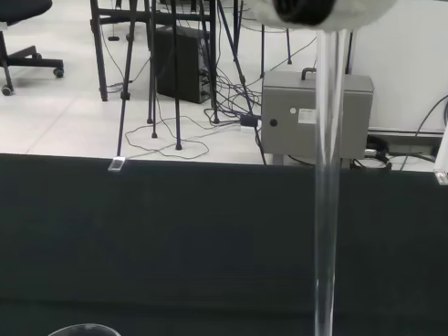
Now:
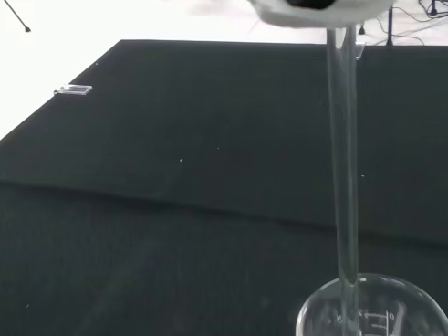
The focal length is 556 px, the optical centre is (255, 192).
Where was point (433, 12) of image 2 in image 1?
[216, 121]
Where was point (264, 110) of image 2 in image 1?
[35, 213]
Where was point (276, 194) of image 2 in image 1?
[39, 282]
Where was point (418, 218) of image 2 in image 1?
[149, 291]
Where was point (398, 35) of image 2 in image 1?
[186, 139]
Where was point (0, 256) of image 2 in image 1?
out of view
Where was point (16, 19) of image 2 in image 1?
out of view
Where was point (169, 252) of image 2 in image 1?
out of view
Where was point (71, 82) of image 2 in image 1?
out of view
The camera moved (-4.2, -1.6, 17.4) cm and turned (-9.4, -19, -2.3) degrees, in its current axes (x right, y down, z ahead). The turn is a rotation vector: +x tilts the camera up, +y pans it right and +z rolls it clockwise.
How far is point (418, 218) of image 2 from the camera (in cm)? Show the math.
In image 1: (149, 291)
Lens distortion: small
Without the rotation = (149, 291) rotated by (9.4, 19, 2.3) degrees = (334, 197)
Shift in x = 334 − 418 = -84 px
Pixels from centre = 334 − 255 = 79 px
Depth = (focal length × move right − pixels from centre × move ahead) / shift = (556 × (-4.2) − 79 × 17.4) / (-84) = (-2335.2 − 1374.6) / (-84) = -3709.8 / (-84) = 44.2 cm
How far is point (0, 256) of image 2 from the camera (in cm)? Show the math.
In image 1: out of view, so can't triangulate
Depth ≈ 46.9 cm
